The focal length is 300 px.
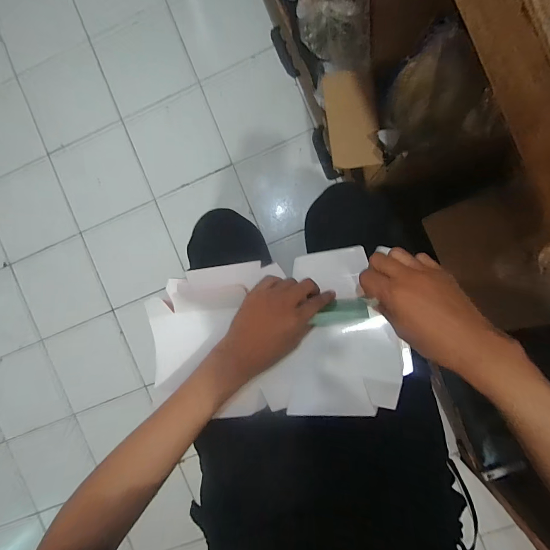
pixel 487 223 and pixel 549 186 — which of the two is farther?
pixel 487 223

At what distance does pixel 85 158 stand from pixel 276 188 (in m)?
0.684

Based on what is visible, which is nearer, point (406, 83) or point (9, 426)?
point (406, 83)

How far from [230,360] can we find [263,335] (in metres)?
0.047

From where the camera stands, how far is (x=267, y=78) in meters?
1.020

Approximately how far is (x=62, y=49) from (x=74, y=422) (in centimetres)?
137.5

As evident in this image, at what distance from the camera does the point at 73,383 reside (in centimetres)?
116.2

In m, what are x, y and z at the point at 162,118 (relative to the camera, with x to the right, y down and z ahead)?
(-0.395, -0.551, 1.063)

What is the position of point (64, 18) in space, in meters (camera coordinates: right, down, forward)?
(-0.775, -0.948, 1.114)

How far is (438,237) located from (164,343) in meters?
0.652

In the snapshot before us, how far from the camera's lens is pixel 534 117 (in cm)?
26.5

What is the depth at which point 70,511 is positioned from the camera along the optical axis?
0.313 metres

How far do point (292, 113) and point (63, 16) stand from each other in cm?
94.1

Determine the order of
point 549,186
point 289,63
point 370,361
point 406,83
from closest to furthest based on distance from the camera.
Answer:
point 549,186
point 370,361
point 406,83
point 289,63

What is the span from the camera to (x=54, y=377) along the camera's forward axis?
113.5 centimetres

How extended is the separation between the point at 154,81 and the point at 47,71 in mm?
381

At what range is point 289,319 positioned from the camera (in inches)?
13.91

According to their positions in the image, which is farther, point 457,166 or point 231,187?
point 231,187

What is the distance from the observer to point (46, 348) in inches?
44.13

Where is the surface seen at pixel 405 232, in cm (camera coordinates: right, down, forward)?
(34.2, -11.3, 79.4)

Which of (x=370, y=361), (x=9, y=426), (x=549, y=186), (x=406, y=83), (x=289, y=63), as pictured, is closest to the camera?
(x=549, y=186)

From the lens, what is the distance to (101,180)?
3.570 ft

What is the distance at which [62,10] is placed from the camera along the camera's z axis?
1.117 meters
